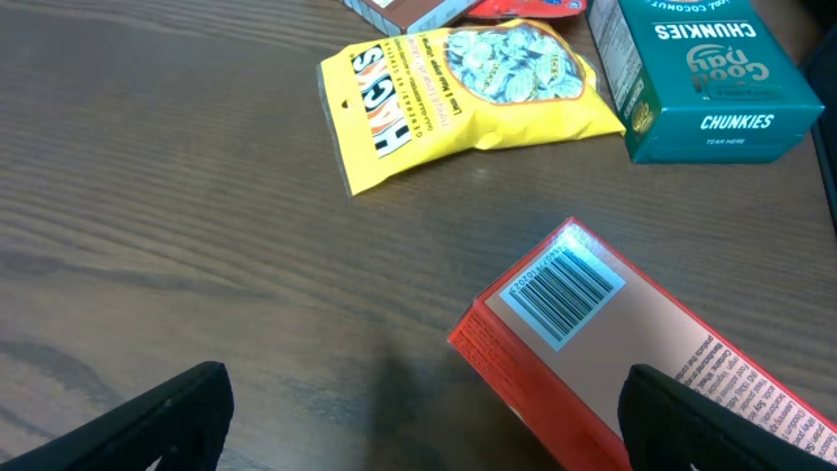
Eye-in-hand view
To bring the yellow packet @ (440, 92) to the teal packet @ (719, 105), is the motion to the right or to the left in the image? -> right
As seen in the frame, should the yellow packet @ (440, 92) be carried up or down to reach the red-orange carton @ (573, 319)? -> down
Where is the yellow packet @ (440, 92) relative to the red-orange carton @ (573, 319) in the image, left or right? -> left
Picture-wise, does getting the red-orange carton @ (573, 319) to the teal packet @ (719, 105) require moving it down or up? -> up
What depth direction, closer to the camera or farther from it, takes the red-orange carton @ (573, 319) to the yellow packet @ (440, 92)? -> farther
